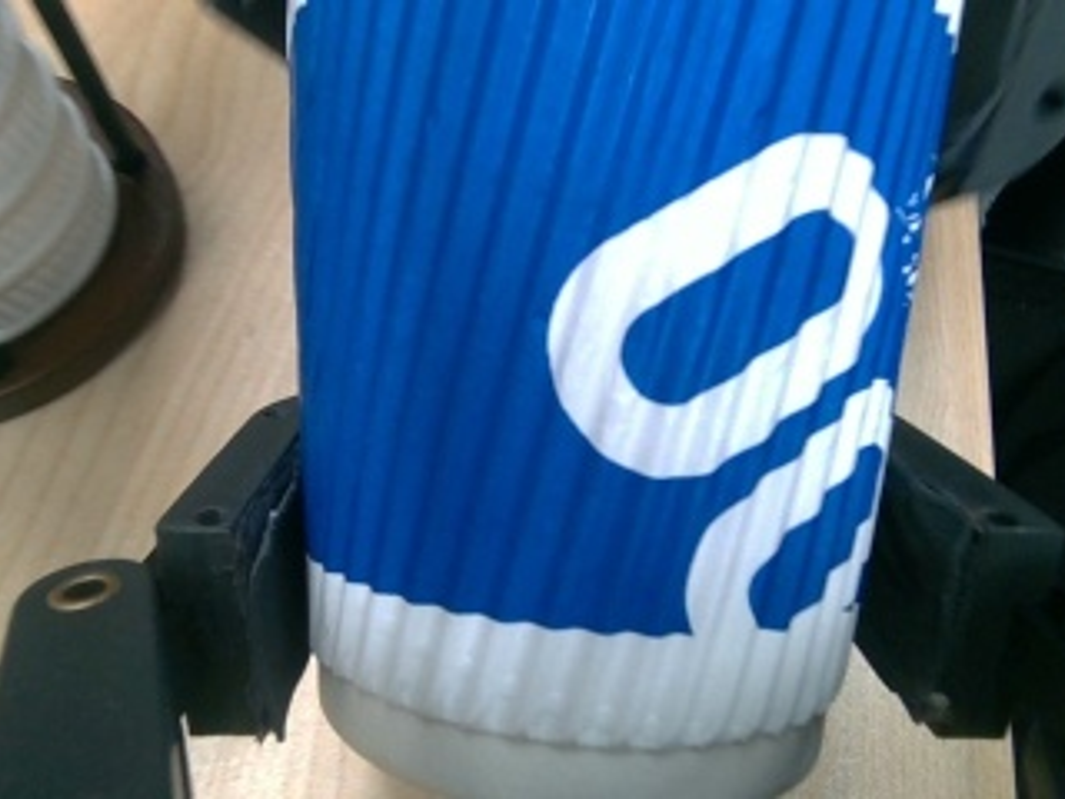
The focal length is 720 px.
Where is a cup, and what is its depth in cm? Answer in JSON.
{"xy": [614, 181], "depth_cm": 4.8}
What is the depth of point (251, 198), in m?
0.201
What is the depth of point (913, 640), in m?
0.069
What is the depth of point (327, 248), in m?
0.057
